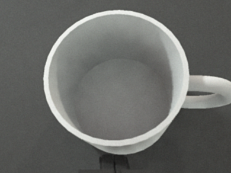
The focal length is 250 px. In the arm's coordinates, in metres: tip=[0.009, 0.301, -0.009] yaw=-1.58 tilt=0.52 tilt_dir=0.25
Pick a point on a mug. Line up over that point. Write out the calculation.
Mug: pixel (123, 81)
Going straight down, the gripper lands at: (118, 170)
Gap right in the image ≈ 0.008 m
Gap up in the image ≈ 0.076 m
Image right, in the arm's axes = (cos(yaw), sin(yaw)) = (cos(-1.58), sin(-1.58)) = (-0.009, -1.000)
Image up, in the arm's axes = (-sin(yaw), cos(yaw)) = (1.000, -0.009)
Move = gap right × image right + gap up × image up = 0.008 × (-0.009, -1.000) + 0.076 × (1.000, -0.009) = (0.076, -0.009) m
Goal = tip + move = (0.009, 0.301) + (0.076, -0.009) = (0.085, 0.292) m
Distance to move = √(0.076² + (-0.009)²) = 0.077 m
Lined up before moving (within 0.02 m)? 0.077 ≥ 0.02, so no
